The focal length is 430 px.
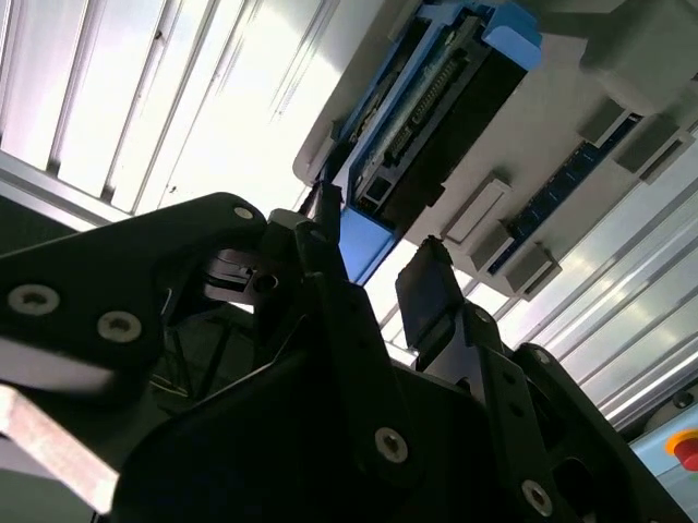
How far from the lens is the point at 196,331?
1360 millimetres

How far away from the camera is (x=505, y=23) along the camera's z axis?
114 mm

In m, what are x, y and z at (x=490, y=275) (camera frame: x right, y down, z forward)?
(0.102, 0.011, 0.309)

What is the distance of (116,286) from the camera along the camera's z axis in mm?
70

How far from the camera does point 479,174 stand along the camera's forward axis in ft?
0.97

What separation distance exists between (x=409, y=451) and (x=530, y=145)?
0.27 meters

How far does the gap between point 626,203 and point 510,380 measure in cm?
28.7

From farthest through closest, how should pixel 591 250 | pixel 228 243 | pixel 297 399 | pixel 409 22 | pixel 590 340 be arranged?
pixel 590 340, pixel 591 250, pixel 409 22, pixel 228 243, pixel 297 399

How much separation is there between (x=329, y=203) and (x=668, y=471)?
1.571 ft

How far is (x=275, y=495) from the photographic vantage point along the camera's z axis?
0.193ft

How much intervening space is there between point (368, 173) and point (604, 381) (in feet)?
1.24

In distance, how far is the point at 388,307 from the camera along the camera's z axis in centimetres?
36.9

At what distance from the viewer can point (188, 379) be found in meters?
1.25

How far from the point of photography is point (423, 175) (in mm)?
145

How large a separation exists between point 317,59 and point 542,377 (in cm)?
23.4

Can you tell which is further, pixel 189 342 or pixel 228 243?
pixel 189 342

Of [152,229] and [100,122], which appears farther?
[100,122]

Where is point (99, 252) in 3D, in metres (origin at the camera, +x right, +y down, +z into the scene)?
(-0.043, -0.001, 0.075)

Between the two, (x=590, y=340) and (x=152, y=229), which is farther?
(x=590, y=340)

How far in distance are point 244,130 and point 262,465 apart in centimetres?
26.7

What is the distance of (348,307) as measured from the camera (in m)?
0.09

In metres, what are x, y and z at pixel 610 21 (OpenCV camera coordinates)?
(0.086, -0.078, 0.140)

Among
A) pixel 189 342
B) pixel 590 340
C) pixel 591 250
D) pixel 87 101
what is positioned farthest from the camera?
pixel 189 342
